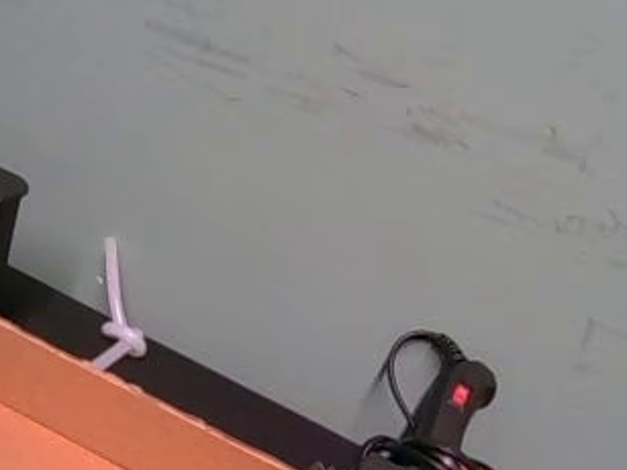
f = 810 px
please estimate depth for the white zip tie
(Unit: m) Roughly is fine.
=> 0.43 m
